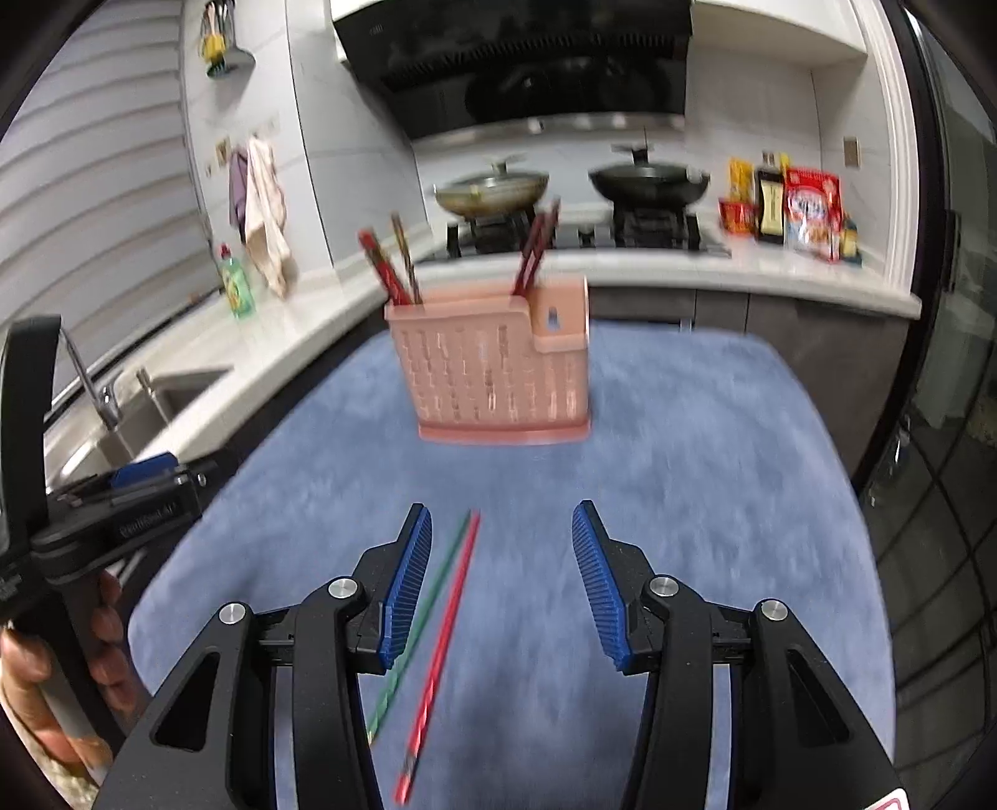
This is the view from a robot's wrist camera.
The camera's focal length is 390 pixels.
Operator: Does the basket seen at (496, 367) have a width larger than 0.4 m? Write 1 for yes and 0 for no.
Robot: 0
Operator: Taking the green chopstick seen at (375, 718) as the fixed target, in which direction, right or left, must the blue cloth seen at (708, 462) travel within the frame?
Robot: left
Operator: Judging by the photo, is the basket seen at (496, 367) more to the left or more to the right than the blue cloth seen at (708, 462)?
Robot: left
Operator: The blue cloth seen at (708, 462): which way does the red chopstick seen at (417, 738) have to move to get there, right or left?
Robot: right
